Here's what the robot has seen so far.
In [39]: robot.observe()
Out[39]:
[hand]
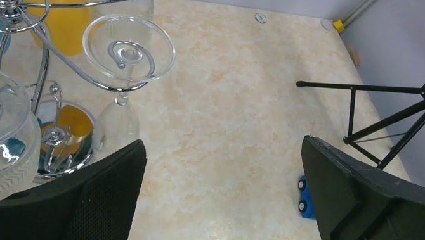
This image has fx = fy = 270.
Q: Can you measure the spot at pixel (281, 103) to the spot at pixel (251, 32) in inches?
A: 9.4
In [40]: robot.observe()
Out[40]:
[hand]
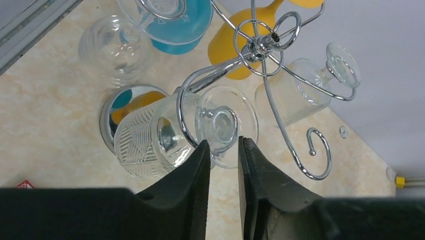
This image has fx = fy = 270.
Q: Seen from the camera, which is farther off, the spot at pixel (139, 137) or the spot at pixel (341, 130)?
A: spot at pixel (341, 130)
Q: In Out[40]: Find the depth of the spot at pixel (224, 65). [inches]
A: 9.4
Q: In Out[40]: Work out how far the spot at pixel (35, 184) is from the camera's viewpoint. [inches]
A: 15.9
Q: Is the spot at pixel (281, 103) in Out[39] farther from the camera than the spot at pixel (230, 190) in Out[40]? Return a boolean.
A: True
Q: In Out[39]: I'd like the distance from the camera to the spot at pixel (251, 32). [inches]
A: 31.3
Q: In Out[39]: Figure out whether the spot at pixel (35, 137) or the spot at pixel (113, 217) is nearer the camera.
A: spot at pixel (113, 217)
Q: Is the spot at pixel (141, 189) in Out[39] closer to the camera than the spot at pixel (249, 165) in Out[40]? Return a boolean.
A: False
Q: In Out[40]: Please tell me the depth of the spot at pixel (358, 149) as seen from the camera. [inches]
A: 35.0
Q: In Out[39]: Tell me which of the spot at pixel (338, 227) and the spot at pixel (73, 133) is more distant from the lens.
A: spot at pixel (73, 133)
